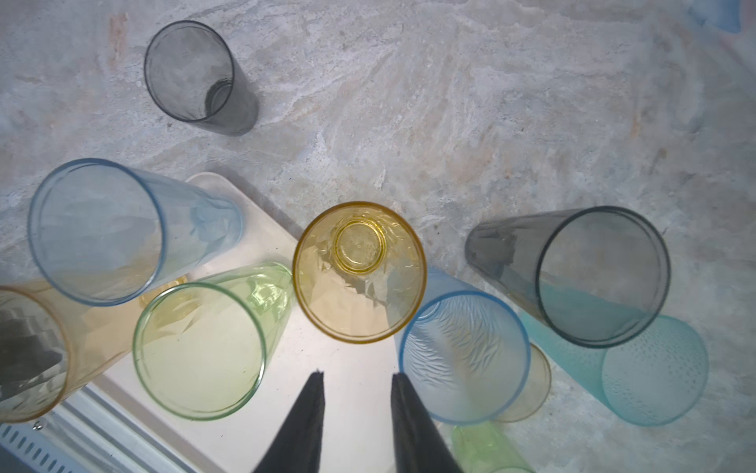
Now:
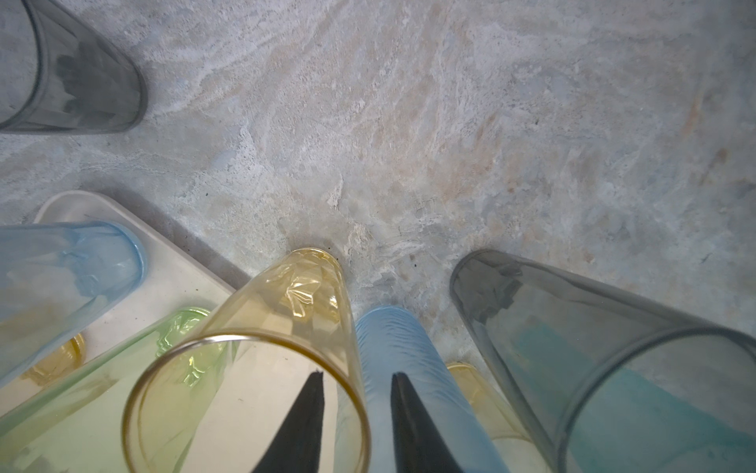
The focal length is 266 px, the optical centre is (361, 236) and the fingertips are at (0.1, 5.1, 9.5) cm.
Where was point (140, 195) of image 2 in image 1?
[244, 178]
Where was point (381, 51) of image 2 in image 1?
[413, 84]
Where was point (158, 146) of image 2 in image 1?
[260, 145]
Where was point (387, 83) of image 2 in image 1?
[417, 104]
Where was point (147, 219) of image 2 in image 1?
[248, 195]
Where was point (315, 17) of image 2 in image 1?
[370, 64]
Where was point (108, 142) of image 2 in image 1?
[228, 142]
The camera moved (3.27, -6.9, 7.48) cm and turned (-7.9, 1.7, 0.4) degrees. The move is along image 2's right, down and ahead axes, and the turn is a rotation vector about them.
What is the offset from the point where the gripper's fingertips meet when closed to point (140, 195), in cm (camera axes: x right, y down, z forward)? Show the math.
In image 1: (244, 178)
Lens distortion: small
Corrected for the turn = (244, 178) rotated by (7.9, -1.7, -0.4) degrees = (229, 138)
Disparity in x = 229 - 140 = 89 px
Pixels from centre = 229 - 361 = -132 px
Depth = (focal length * move right - pixels from centre * move ahead) / disparity = (266 * 3.27 - (-132) * 7.48) / 89 = (869.82 - (-987.36)) / 89 = 1857.18 / 89 = 20.9 cm
Right of the camera = (x - centre x) * depth / focal length = (140 - 361) * 20.9 / 266 = -17.4 cm
Down from the camera = (y - centre y) * depth / focal length = (195 - 236) * 20.9 / 266 = -3.2 cm
From the fingertips = (right, down, depth) - fingertips = (-17.4, -3.2, 20.9) - (0.1, 5.1, 9.5) = (-17.5, -8.3, 11.4) cm
Is that point where the fingertips would close? no
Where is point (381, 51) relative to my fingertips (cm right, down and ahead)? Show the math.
In image 1: (413, 84)
Lens distortion: small
Corrected for the turn = (413, 84) rotated by (7.9, -1.7, -0.4) degrees = (408, 32)
Disparity in x = 408 - 381 = 27 px
Pixels from centre = 408 - 361 = 47 px
Depth = (focal length * move right - pixels from centre * move ahead) / disparity = (266 * 3.27 - 47 * 7.48) / 27 = (869.82 - 351.56) / 27 = 518.26 / 27 = 19.2 cm
Right of the camera ~ 1.5 cm
Down from the camera ~ -12.5 cm
From the fingertips = (right, down, depth) - fingertips = (1.5, -12.5, 19.2) - (0.1, 5.1, 9.5) = (1.4, -17.6, 9.7) cm
Is that point where the fingertips would close? no
